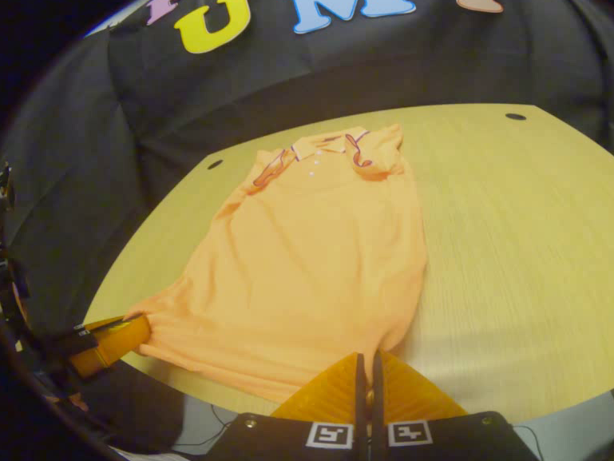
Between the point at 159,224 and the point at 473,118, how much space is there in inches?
31.03

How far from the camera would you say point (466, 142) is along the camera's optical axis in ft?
1.197

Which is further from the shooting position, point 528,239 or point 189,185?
point 189,185

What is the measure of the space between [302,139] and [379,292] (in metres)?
0.477

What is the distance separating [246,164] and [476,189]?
1.672 feet

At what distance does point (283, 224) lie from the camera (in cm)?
34.1

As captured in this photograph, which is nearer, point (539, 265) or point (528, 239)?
point (539, 265)

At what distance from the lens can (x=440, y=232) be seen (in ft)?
0.792

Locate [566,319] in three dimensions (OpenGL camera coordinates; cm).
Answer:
(20.9, -8.4, -11.4)

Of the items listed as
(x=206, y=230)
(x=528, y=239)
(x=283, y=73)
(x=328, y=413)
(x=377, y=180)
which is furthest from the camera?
(x=283, y=73)

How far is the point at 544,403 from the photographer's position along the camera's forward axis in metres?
0.076

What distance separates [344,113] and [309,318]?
66.6 cm

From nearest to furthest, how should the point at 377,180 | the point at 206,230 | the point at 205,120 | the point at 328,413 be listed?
the point at 328,413
the point at 377,180
the point at 206,230
the point at 205,120

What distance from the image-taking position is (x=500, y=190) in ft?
0.830

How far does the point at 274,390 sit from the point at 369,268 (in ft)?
0.503

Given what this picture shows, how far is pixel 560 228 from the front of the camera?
0.577ft

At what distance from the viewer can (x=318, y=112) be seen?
68.9 centimetres

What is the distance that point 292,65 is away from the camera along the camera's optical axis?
0.595 m

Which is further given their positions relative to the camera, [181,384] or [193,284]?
[193,284]

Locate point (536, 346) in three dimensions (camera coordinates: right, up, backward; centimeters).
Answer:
(17.1, -10.2, -11.6)

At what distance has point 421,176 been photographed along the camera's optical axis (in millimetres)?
330

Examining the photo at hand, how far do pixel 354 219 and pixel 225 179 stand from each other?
394mm

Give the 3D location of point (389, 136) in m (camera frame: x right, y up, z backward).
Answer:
(0.142, 0.200, -0.424)
